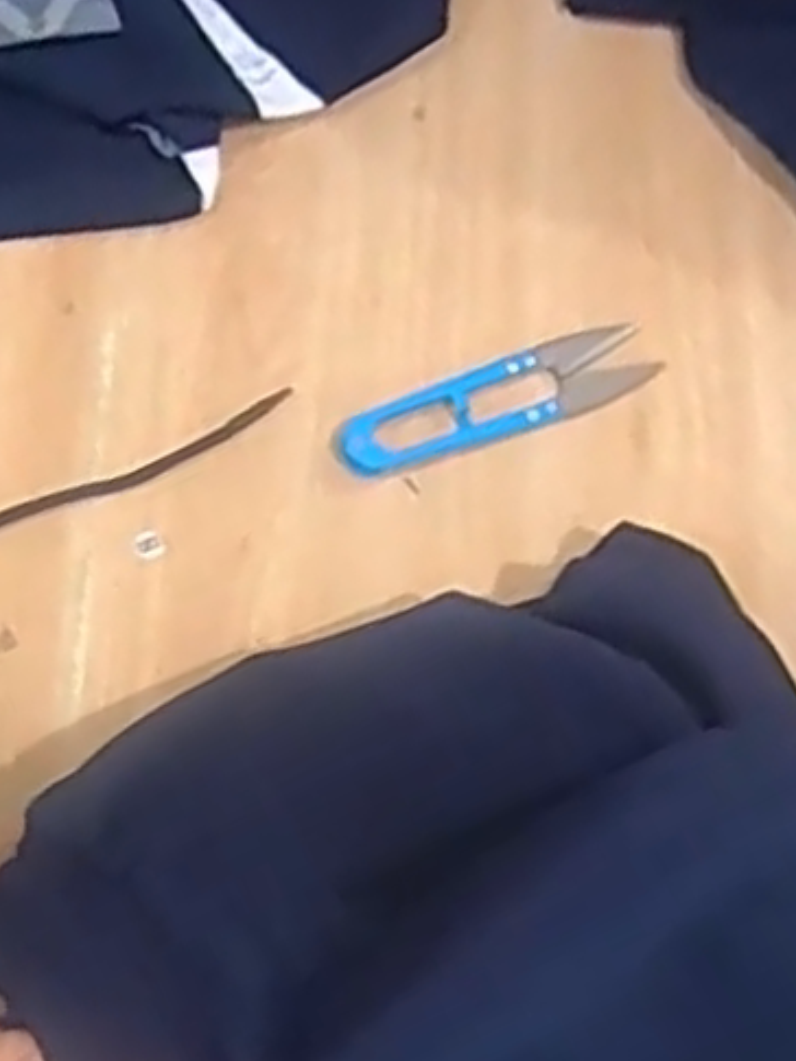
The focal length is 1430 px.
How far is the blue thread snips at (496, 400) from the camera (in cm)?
51.7
